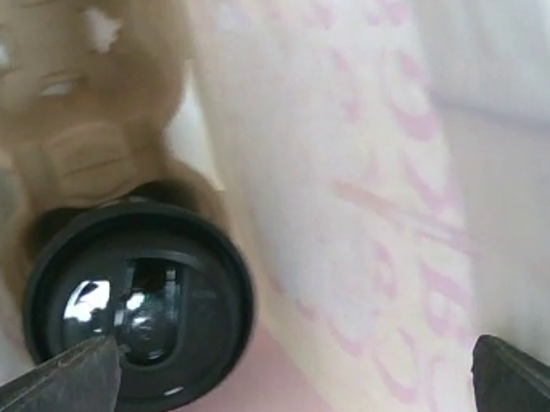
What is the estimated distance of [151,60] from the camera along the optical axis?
0.305 meters

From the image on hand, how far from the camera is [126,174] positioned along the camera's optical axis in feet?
0.986

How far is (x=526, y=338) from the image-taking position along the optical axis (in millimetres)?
131

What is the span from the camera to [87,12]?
29.7cm

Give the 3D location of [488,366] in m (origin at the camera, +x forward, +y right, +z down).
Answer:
(0.133, 0.047, 0.035)

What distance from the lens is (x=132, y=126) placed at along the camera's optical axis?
11.83 inches

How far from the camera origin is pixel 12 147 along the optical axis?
0.280m

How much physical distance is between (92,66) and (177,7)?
48 mm

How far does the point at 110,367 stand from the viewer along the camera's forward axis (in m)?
0.143

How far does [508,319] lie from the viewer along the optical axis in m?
0.136

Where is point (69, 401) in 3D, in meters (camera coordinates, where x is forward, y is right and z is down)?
(0.118, -0.039, 0.037)

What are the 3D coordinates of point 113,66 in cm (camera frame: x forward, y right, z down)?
(30.4, -7.5, -6.4)

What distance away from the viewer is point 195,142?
31.9 cm
